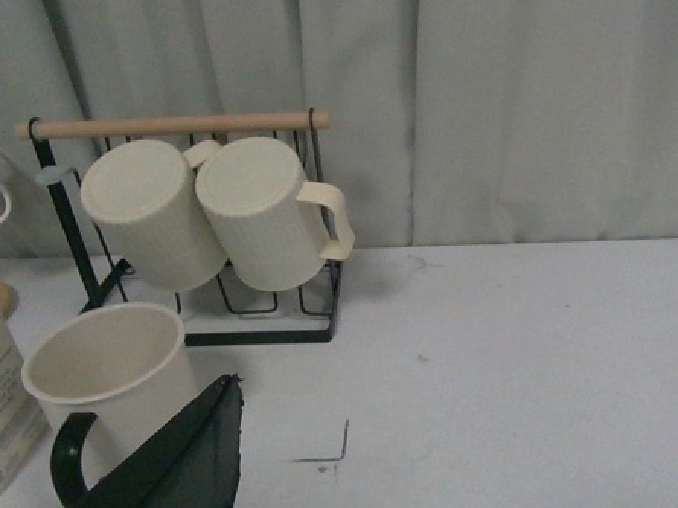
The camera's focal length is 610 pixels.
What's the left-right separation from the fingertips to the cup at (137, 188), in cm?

left: 19.9

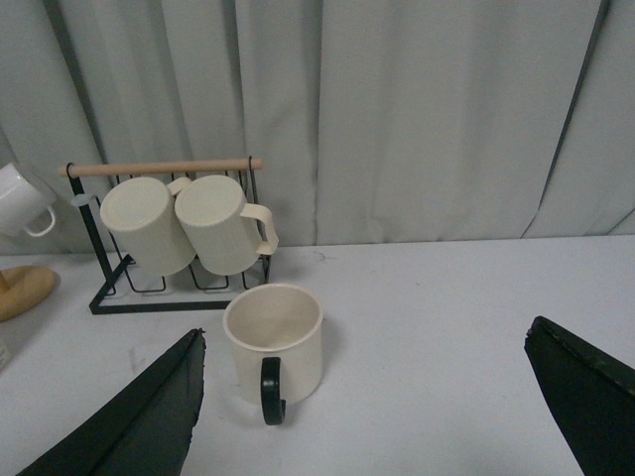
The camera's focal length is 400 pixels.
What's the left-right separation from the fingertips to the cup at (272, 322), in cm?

left: 5.9

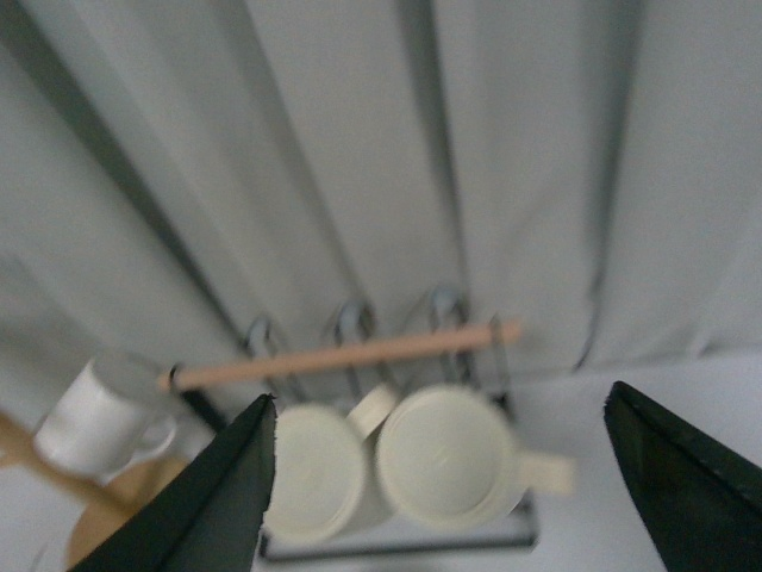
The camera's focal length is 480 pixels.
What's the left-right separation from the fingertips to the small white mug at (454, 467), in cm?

right: 2.7

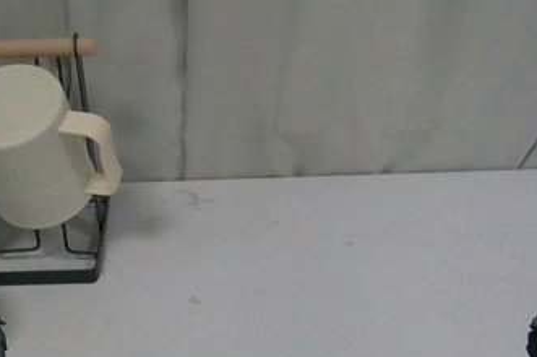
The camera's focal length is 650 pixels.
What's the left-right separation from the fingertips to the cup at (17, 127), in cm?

left: 11.8

